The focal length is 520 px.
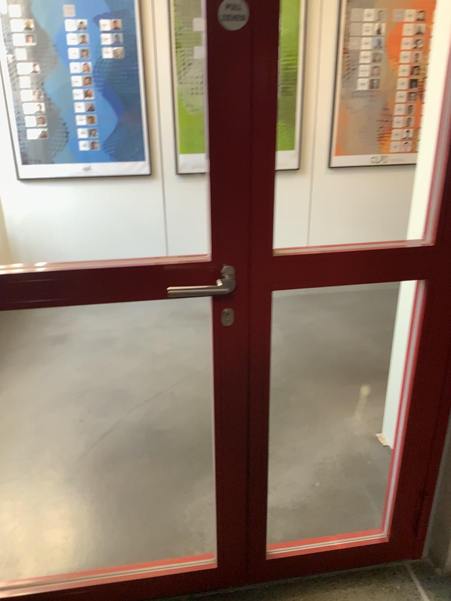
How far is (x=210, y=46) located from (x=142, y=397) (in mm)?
1942

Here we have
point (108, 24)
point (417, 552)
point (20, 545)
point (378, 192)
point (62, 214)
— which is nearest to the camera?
point (417, 552)

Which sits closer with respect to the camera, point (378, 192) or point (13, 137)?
point (13, 137)

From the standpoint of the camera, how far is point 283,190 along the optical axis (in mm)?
3995

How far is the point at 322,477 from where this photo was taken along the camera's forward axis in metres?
2.10

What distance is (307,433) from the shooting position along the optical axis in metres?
2.37

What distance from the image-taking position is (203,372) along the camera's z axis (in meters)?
2.89

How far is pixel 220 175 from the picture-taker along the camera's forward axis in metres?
1.16

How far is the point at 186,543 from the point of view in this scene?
1823mm

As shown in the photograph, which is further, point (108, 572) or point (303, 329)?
point (303, 329)

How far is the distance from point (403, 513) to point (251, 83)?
4.49 feet

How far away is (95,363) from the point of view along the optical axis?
9.78ft

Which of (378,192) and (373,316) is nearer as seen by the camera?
(373,316)

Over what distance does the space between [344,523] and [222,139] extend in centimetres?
145

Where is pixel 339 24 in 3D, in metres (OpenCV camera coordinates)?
(0.78, -1.88, 3.55)

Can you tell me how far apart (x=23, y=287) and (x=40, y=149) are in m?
2.75

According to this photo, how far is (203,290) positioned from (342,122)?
3013 millimetres

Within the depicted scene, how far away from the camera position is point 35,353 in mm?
3103

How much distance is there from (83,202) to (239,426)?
2.78 metres

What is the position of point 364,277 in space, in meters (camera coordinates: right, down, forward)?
(0.35, -0.06, 1.31)

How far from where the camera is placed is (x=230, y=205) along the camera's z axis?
3.88ft

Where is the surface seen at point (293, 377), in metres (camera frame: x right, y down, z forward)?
(0.37, 0.42, 2.81)

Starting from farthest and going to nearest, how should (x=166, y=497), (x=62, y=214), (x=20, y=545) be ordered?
(x=62, y=214) > (x=166, y=497) > (x=20, y=545)
